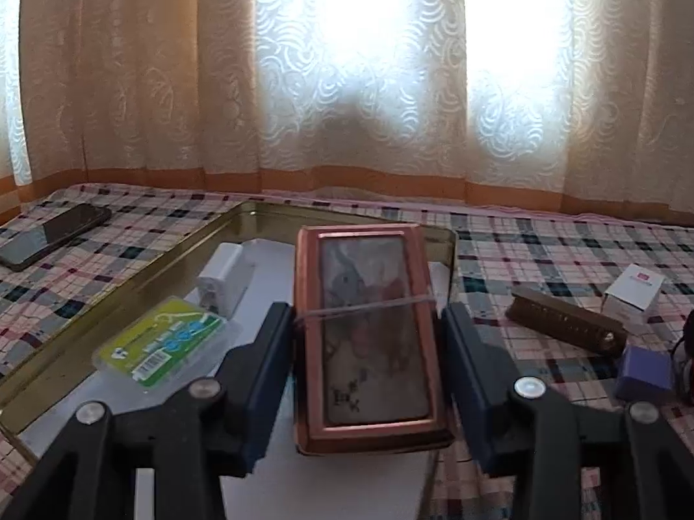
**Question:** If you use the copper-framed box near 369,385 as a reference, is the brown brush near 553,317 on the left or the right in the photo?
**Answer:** right

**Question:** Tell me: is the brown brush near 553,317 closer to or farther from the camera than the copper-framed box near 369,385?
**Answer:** farther

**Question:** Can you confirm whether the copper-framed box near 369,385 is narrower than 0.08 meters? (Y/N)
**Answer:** Y

